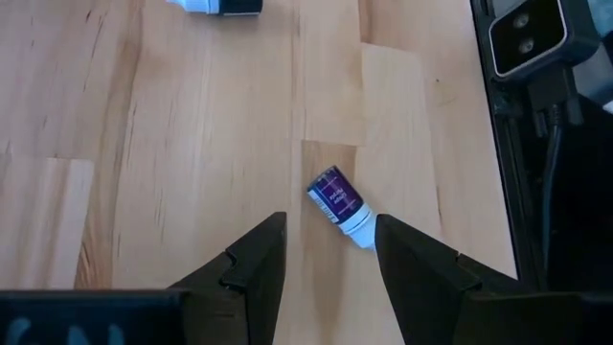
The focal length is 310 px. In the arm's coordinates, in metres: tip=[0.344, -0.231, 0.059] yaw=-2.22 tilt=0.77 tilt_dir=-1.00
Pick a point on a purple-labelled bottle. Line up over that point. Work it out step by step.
Purple-labelled bottle: at (337, 203)
Going straight down, the gripper lands at: (300, 246)
Offset right in the image: about 0.013 m
Offset up in the image: about 0.017 m
Image right, in the arm's axes = (cos(yaw), sin(yaw)) = (cos(-2.22), sin(-2.22)) = (-0.605, -0.797)
Image up, in the arm's axes = (-sin(yaw), cos(yaw)) = (0.797, -0.605)
Move = offset right * image right + offset up * image up = 0.013 * (-0.605, -0.797) + 0.017 * (0.797, -0.605) = (0.006, -0.021) m
Goal = tip + move = (0.344, -0.231) + (0.006, -0.021) = (0.350, -0.252) m
Distance to move = sqrt(0.006^2 + (-0.021)^2) = 0.022 m
Lined up to begin with (within 0.02 m)? 0.022 >= 0.02, so no
